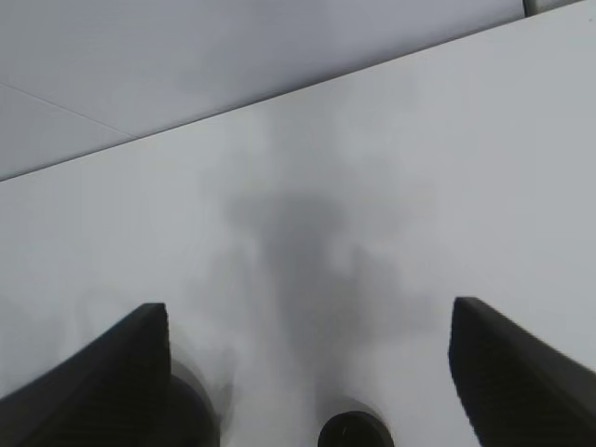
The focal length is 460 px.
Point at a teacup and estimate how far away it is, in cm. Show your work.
Location: (354, 433)
Edges: (322, 428), (386, 428)
Span in pixels = 386 − 322 = 64 px
Physical span ≈ 4.7 cm
Depth = focal length × physical span / span in pixels = 460 × 4.7 / 64 = 33.8 cm
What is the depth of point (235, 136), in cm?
48.7
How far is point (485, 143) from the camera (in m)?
0.362
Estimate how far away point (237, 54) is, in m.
0.425
